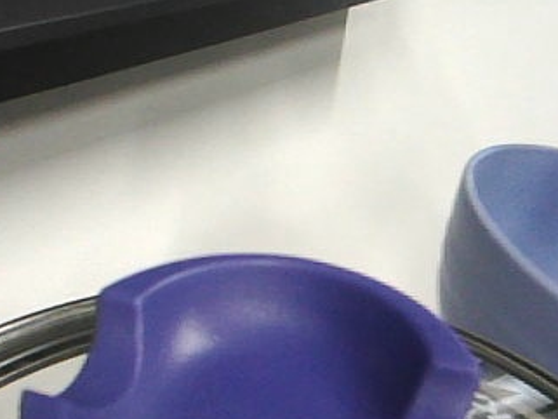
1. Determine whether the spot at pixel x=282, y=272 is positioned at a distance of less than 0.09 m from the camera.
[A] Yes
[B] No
B
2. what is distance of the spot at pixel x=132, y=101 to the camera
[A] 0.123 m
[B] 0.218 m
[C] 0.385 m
C
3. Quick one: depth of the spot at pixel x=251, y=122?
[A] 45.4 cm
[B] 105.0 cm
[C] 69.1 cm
A
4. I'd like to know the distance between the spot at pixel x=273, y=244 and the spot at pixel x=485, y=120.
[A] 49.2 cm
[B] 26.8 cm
B
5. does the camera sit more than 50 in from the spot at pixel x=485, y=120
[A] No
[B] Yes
A
